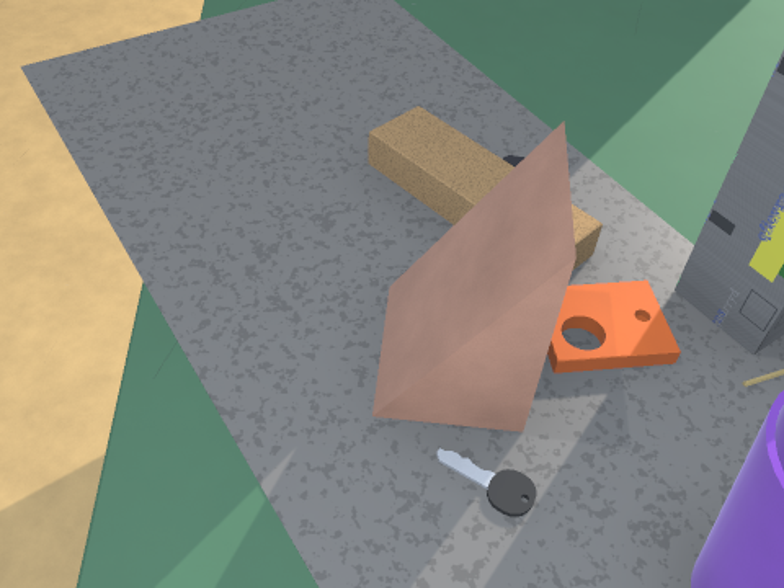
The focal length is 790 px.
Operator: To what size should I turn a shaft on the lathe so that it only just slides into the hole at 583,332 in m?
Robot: 0.024 meters
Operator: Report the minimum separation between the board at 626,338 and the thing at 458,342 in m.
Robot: 0.005 meters
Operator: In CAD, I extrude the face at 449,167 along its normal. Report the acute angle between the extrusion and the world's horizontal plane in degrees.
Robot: 90°
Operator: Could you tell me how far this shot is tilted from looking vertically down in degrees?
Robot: 42°
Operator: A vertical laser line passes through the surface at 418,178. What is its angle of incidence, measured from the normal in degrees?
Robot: 89°
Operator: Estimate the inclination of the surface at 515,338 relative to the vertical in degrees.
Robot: 0°
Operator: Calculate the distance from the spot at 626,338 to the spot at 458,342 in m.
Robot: 0.119 meters
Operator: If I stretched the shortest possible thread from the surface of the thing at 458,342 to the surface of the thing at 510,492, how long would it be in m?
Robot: 0.016 meters
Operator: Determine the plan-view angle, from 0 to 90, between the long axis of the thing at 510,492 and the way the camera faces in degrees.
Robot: 60°
